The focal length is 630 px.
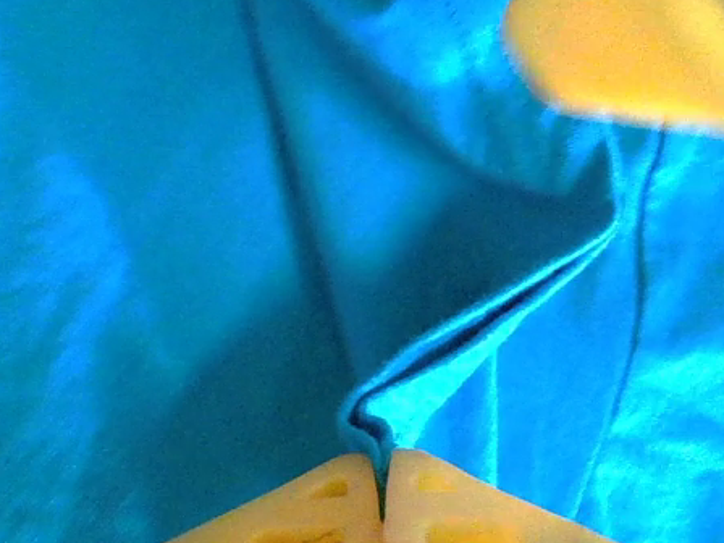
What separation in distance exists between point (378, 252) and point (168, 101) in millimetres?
49

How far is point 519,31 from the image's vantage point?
0.273 ft

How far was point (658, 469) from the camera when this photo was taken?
14.9 centimetres

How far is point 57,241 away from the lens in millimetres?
106

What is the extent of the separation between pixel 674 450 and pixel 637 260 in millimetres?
47

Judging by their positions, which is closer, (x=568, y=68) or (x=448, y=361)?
(x=568, y=68)

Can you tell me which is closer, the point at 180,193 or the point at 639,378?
the point at 180,193

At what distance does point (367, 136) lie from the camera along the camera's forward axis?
12.7 cm

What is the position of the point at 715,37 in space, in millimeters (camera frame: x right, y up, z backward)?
(35, 23, -60)

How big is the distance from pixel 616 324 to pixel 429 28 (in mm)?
81

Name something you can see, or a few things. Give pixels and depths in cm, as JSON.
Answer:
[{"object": "t-shirt", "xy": [60, 193], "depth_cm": 10.7}]

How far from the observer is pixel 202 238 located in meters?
0.116

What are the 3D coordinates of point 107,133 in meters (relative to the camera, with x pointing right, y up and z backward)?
(-0.045, 0.024, -0.111)

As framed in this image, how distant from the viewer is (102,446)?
4.08 inches

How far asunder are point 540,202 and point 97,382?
9.2 cm

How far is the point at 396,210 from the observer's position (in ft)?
0.416

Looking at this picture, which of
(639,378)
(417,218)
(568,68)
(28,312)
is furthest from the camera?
(639,378)

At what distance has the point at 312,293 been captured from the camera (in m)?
0.123
